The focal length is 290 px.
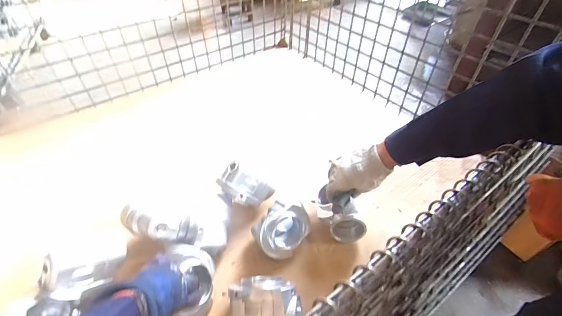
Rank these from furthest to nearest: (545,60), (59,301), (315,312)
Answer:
(59,301), (545,60), (315,312)

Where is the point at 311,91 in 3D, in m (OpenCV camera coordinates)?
(0.122, -0.270, 1.168)

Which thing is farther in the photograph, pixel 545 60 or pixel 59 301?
pixel 59 301

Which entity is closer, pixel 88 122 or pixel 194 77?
pixel 88 122

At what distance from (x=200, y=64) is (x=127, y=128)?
1.216ft

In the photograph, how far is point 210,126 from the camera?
3.794 feet

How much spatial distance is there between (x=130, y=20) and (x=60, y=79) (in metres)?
0.278

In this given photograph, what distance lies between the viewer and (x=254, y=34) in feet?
4.063

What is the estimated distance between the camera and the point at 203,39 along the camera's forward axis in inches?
43.50

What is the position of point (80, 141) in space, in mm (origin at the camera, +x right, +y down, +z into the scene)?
(-694, -58, 1001)

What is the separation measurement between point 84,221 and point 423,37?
108.6cm

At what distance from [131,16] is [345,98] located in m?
0.778

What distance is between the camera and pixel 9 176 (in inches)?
31.46

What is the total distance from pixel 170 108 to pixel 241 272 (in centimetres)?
76.6

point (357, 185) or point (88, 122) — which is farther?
point (88, 122)

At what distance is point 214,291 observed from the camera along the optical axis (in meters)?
0.545

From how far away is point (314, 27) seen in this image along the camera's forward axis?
1.153m

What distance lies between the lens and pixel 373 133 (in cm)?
104.1

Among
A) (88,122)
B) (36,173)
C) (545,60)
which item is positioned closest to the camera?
(545,60)

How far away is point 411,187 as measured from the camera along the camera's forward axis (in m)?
0.743

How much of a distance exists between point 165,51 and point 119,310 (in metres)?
0.947

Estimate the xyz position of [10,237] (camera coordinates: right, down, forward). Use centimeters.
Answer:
(-61.6, 18.1, 66.0)

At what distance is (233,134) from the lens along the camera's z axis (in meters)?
1.160
